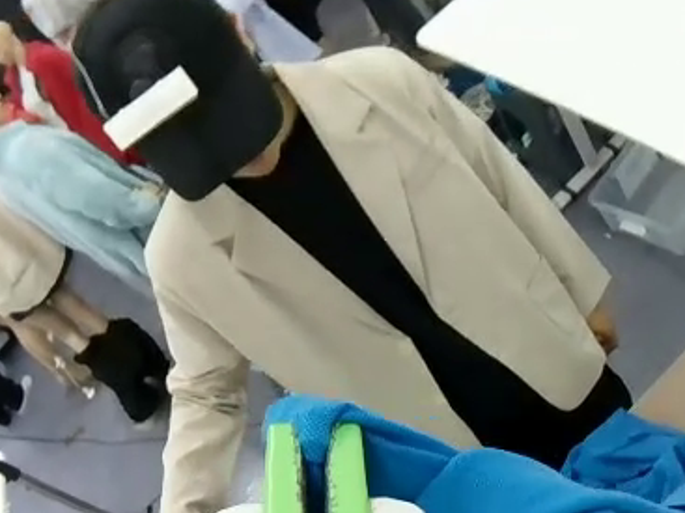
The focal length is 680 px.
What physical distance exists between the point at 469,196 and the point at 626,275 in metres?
1.434

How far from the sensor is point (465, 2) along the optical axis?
73.93 inches

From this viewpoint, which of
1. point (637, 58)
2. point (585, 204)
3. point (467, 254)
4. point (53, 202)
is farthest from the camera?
point (585, 204)

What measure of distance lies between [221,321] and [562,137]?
1915 millimetres

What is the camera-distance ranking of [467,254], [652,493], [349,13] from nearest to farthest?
[652,493] → [467,254] → [349,13]

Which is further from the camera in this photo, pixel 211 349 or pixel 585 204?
pixel 585 204

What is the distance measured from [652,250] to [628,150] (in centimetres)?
35.8

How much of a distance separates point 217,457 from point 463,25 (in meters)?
1.400

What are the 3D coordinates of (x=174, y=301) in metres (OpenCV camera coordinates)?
(-0.217, 0.057, 0.861)

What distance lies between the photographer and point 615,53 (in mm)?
1378

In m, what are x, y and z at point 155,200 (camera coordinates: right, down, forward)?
(-0.509, -0.154, 1.806)

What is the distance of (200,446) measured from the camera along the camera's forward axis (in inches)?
34.39

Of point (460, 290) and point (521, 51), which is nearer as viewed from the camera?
point (460, 290)

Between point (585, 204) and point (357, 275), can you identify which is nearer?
point (357, 275)

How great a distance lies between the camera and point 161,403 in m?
3.170

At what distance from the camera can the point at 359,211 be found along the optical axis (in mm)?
829

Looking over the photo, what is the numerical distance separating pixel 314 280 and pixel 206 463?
288 mm

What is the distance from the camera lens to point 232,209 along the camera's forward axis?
808 millimetres

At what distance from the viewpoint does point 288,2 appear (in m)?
2.383

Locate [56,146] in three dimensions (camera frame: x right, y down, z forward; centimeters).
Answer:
(-76.2, -29.7, 169.4)

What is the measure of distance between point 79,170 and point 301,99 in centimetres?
111.0

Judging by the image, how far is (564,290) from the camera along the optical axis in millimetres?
1031

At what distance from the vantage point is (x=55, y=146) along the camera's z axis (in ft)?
5.555
